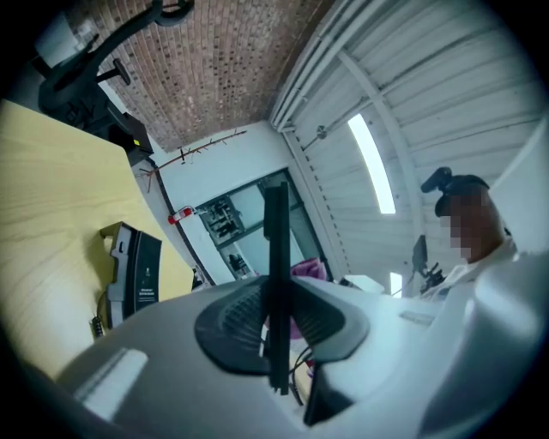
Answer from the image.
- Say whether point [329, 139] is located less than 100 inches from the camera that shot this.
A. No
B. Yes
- B
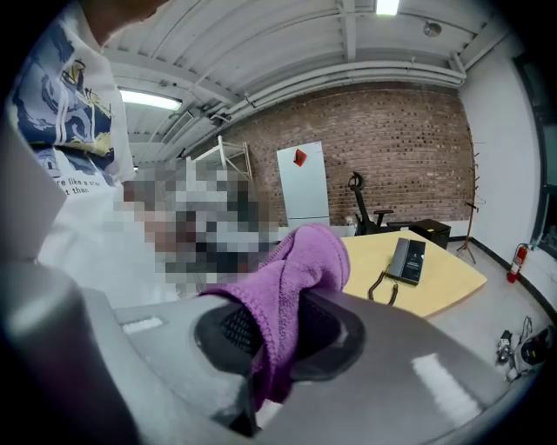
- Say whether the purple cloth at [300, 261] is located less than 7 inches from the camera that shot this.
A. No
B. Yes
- B
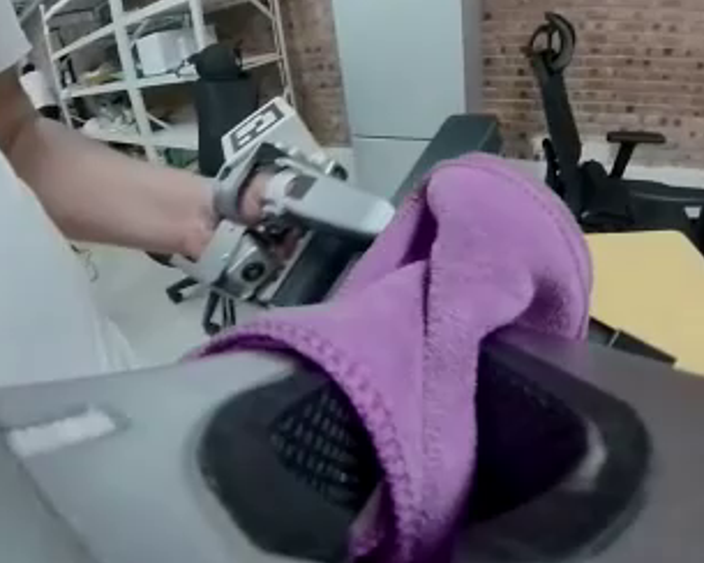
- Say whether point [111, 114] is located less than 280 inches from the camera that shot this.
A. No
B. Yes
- B
